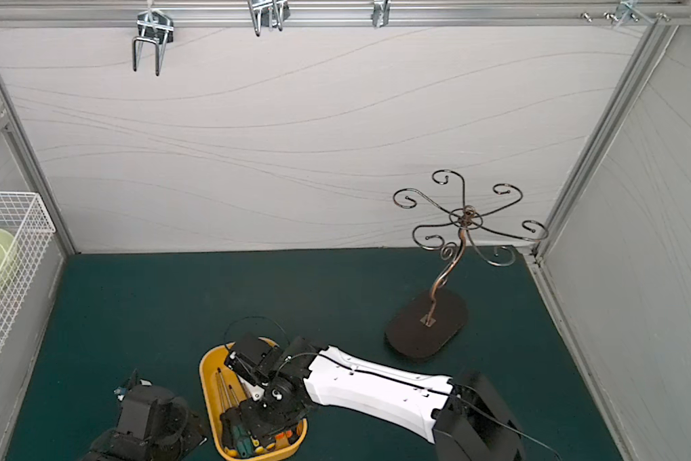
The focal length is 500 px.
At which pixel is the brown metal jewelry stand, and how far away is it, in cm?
(430, 323), 107.2 cm
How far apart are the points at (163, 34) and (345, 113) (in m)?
0.375
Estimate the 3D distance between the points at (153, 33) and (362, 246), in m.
0.675
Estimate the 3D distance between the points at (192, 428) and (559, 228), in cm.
97.1
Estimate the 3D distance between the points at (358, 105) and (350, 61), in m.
0.097
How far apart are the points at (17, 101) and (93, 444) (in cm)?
70.6
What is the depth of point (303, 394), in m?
0.645
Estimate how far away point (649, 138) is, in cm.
91.1
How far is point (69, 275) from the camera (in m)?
1.212
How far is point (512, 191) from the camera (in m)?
0.880
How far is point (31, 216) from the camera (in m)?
0.749
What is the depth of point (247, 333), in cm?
72.6
